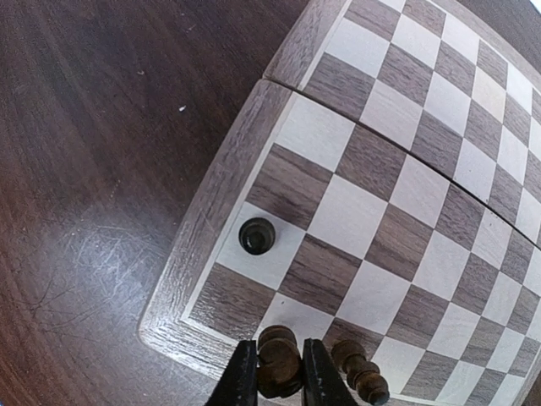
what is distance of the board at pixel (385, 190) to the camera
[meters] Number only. 0.131
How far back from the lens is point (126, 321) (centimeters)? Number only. 14.1
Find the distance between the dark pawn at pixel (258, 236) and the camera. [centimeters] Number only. 11.4
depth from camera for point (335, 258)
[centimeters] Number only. 12.7
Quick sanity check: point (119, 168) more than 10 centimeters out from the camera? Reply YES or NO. YES
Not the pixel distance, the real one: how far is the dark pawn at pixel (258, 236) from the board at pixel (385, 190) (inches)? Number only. 2.5
